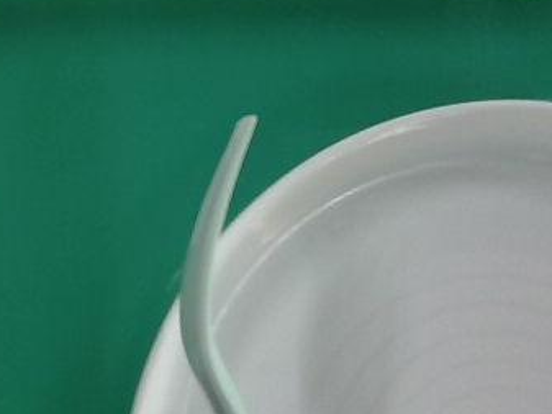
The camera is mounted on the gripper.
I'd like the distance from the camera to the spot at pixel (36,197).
About 18.9 cm.
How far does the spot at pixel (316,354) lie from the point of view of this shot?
About 19.8 cm.
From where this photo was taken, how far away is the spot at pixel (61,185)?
About 19.0 cm.
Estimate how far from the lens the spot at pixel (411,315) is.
About 20.2 cm.
